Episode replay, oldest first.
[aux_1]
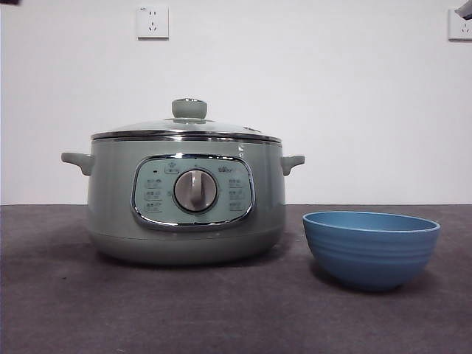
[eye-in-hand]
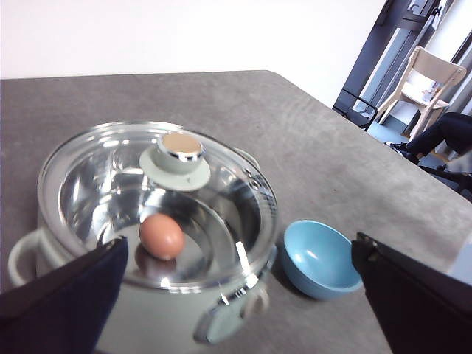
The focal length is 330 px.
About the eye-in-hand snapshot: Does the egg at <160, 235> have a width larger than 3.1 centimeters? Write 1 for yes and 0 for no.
1
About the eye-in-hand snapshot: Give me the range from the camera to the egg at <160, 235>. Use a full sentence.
Relative to the camera, the egg at <160, 235> sits at a depth of 36.5 centimeters.
